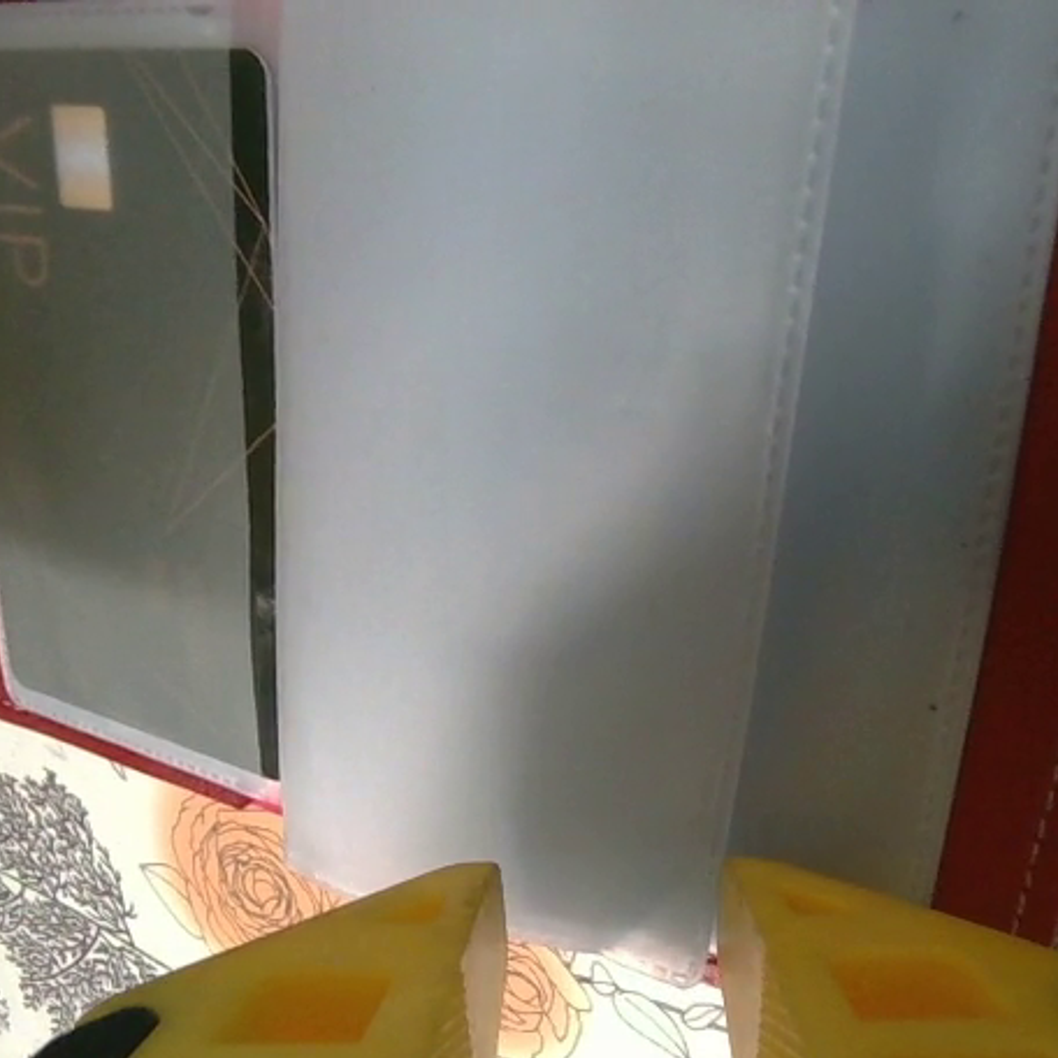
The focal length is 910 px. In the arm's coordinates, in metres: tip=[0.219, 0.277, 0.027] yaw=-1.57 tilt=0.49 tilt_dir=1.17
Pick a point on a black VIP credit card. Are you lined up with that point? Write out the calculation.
Black VIP credit card: at (100, 175)
Where the gripper would land: (625, 883)
Gap right in the image ≈ -0.064 m
Gap up in the image ≈ 0.075 m
Image right, in the arm's axes = (cos(yaw), sin(yaw)) = (cos(-1.57), sin(-1.57)) = (0.001, -1.000)
Image up, in the arm's axes = (-sin(yaw), cos(yaw)) = (1.000, 0.001)
Move = gap right × image right + gap up × image up = -0.064 × (0.001, -1.000) + 0.075 × (1.000, 0.001) = (0.075, 0.064) m
New position = tip + move = (0.219, 0.277) + (0.075, 0.064) = (0.294, 0.341) m
Distance to move = √(0.075² + 0.064²) = 0.099 m
Lined up (within 0.02 m)? 0.099 ≥ 0.02, so no
